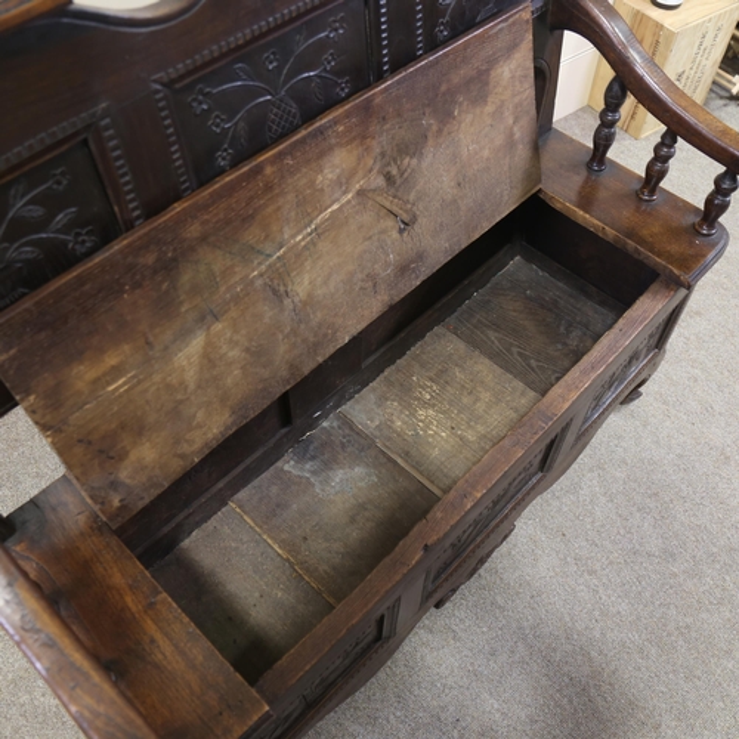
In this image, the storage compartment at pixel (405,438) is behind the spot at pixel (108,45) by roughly 0.59 m.
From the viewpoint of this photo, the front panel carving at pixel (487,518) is 1.74 m away.
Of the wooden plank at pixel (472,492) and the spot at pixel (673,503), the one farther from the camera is the spot at pixel (673,503).
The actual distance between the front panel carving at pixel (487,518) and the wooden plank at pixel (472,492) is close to 0.22 m.
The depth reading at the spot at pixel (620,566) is 1.99 m.
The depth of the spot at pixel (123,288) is 1.34 m.
